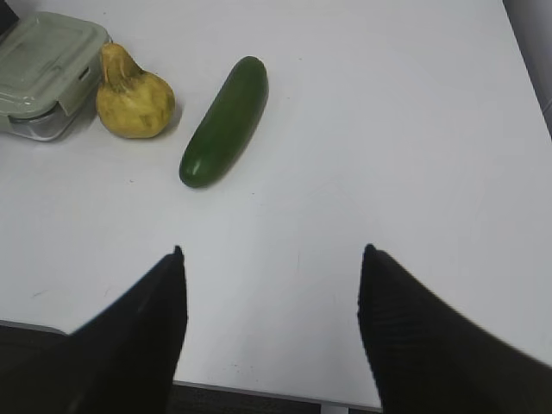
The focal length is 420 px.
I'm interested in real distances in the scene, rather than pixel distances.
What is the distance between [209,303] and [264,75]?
0.823 feet

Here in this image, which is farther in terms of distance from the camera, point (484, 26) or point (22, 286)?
point (484, 26)

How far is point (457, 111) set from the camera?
46.9cm

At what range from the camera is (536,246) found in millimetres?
375

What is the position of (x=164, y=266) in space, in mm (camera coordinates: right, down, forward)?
(-28, 19, 106)

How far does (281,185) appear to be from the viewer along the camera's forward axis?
40.6 cm

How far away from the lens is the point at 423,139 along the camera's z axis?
444 millimetres

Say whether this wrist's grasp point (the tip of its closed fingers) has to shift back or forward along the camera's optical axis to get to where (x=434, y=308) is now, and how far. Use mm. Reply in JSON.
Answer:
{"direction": "back", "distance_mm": 34}

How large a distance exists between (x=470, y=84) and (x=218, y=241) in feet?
1.134

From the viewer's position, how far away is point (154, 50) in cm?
51.2

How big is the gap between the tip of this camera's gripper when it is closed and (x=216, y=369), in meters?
0.219

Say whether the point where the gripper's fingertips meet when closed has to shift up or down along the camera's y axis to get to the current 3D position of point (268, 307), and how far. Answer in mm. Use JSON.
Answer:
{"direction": "down", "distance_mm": 67}

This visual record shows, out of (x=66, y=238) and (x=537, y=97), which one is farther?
(x=537, y=97)

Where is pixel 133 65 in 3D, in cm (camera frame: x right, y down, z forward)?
(-13.2, -11.5, 38.9)

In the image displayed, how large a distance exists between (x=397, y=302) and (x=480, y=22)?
23.13 inches

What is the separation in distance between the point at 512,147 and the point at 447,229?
0.441 ft

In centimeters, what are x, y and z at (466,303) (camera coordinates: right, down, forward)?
(15.1, 9.0, 34.2)

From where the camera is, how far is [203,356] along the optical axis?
313 mm

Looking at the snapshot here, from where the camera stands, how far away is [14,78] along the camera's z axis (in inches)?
15.17

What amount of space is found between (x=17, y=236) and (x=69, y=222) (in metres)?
0.042

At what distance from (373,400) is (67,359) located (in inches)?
11.03

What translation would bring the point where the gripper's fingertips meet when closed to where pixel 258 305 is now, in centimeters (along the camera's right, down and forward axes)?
(-1.4, 6.6, 21.6)

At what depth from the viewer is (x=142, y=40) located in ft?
1.708

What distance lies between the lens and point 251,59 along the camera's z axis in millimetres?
464

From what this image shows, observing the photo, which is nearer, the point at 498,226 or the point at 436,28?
the point at 498,226
